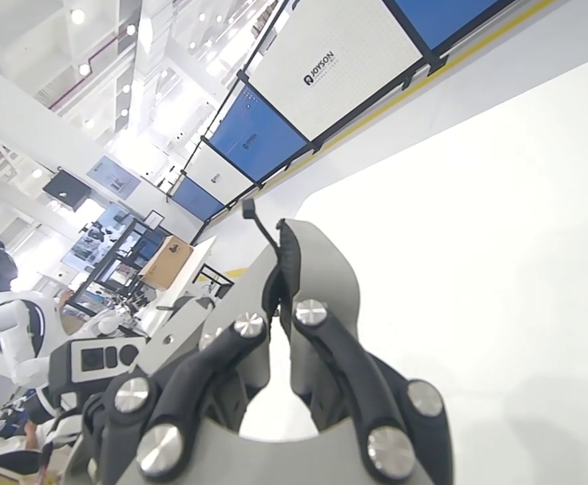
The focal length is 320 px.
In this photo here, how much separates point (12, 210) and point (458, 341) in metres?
7.515

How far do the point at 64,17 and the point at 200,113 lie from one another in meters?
2.537

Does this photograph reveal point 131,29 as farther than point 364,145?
Yes

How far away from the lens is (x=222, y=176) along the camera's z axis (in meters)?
3.973

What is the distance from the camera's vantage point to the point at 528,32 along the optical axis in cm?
151.8

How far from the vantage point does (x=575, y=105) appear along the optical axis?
0.972 ft

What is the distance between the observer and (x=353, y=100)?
258.5cm

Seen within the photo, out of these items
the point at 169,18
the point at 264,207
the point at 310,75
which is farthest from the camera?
the point at 169,18

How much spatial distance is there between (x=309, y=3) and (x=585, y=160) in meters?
2.456

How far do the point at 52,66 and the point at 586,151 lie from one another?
24.080 feet

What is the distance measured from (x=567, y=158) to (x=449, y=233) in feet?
0.364

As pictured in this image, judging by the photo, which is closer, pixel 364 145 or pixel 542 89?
pixel 542 89

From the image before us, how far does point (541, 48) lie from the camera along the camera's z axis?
1386 mm

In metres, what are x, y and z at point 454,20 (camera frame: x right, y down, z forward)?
(1.002, -1.377, 1.906)

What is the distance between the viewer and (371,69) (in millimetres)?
2318

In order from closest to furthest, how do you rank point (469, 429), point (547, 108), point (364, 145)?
1. point (469, 429)
2. point (547, 108)
3. point (364, 145)

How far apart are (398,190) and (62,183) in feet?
18.145

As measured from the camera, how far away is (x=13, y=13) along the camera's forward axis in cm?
452.1

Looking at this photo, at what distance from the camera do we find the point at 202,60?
592.4cm

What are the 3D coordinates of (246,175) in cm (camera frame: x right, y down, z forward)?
(-58.1, -85.9, 385.9)

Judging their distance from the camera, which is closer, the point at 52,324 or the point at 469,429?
the point at 469,429

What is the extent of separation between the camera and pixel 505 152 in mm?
331

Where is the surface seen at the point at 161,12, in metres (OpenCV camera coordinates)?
(-2.385, -4.173, 5.407)
